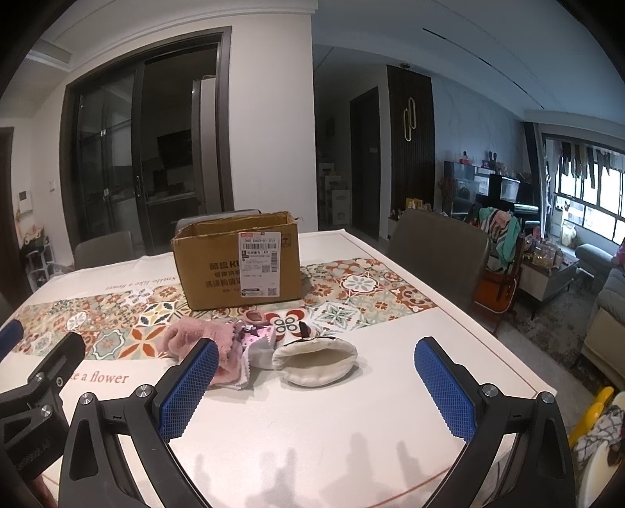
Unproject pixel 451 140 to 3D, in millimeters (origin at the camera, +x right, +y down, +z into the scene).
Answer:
(1787, -1698, 2489)

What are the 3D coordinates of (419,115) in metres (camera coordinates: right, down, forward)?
(1.232, -1.843, 2.256)

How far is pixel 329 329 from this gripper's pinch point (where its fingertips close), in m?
0.265

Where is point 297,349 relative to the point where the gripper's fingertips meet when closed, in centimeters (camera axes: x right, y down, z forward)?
(-2.3, 5.6, 13.9)

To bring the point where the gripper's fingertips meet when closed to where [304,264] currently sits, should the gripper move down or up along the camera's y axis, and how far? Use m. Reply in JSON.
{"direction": "up", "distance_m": 0.049}

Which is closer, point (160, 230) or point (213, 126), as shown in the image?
point (213, 126)

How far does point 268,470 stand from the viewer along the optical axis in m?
0.172

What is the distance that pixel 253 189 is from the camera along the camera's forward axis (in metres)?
1.533

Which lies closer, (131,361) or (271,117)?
(131,361)

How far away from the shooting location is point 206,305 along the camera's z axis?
16.99 inches

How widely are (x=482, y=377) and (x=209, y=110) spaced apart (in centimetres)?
197.6

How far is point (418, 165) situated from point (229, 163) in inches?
86.27

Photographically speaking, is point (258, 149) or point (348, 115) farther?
point (348, 115)

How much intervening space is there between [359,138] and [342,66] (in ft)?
3.797

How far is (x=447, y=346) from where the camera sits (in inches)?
12.74

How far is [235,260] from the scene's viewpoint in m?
0.407

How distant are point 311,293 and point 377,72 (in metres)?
3.064

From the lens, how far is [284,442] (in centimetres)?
20.5

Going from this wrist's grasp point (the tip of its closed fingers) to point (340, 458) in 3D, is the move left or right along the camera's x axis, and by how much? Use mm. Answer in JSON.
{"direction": "right", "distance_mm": 23}

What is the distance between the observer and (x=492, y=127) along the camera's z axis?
251.8 centimetres

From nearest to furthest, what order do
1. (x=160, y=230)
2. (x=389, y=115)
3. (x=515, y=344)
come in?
1. (x=515, y=344)
2. (x=389, y=115)
3. (x=160, y=230)

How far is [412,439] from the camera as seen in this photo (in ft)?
0.641

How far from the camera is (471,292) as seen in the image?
450mm

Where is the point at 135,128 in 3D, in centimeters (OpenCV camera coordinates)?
(-132.6, -103.6, 116.3)

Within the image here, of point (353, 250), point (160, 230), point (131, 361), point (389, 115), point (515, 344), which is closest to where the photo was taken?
point (131, 361)

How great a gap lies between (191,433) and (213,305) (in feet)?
0.880

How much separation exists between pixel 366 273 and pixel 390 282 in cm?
6.7
